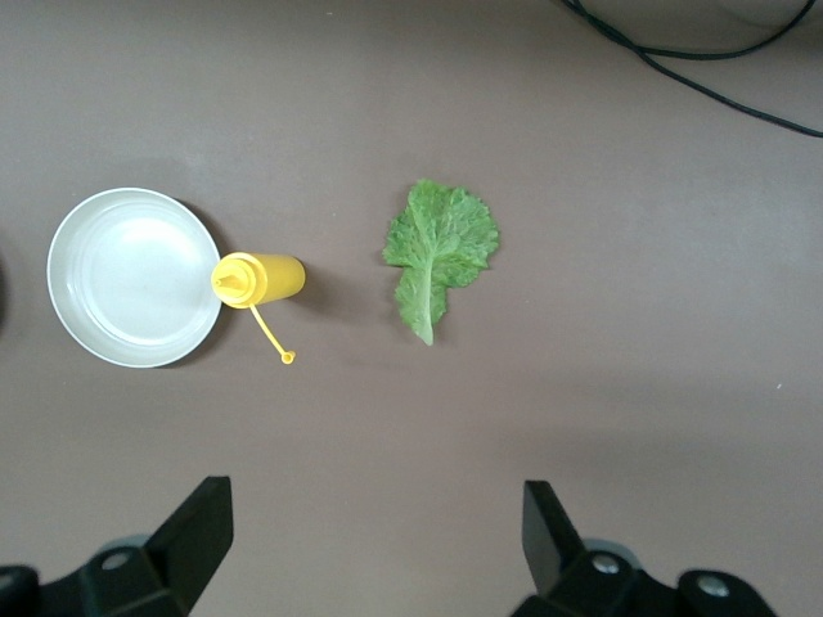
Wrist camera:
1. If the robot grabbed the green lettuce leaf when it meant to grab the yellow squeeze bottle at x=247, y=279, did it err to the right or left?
right
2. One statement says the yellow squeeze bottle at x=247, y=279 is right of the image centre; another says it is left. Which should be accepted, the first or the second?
the second
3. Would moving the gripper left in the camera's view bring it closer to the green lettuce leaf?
no
